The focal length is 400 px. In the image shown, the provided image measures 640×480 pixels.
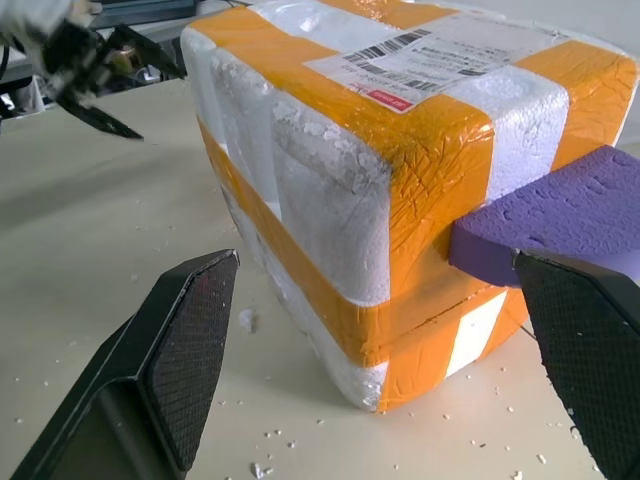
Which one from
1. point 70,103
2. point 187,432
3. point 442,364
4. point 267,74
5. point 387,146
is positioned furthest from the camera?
point 70,103

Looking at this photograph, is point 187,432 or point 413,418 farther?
point 413,418

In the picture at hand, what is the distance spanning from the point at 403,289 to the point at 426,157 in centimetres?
5.5

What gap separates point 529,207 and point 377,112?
6.4 cm

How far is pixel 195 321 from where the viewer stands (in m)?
0.07

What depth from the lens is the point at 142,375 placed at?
5.8cm

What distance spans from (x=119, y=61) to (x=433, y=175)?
34.1 cm

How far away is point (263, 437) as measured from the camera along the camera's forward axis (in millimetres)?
250

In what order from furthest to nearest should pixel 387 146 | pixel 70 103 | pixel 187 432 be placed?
pixel 70 103 → pixel 387 146 → pixel 187 432

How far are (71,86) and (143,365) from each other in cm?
37.9

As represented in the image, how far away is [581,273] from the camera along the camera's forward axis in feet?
0.25

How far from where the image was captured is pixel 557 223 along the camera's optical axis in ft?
0.43

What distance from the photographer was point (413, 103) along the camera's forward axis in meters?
0.13

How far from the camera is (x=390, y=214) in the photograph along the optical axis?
0.386 feet

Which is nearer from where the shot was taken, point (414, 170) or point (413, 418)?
point (414, 170)

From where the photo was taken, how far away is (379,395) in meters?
0.23

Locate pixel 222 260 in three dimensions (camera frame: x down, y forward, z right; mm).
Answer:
(6, 92, -22)

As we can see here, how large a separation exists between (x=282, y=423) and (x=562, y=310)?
0.22m

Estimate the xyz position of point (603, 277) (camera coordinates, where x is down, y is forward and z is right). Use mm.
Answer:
(8, 74, 54)

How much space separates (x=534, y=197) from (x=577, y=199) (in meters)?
0.01

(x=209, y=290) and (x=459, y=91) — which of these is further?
(x=459, y=91)

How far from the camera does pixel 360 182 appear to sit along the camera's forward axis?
114mm

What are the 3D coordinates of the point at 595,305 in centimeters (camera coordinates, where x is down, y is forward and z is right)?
(1.3, 7.1, 5.0)
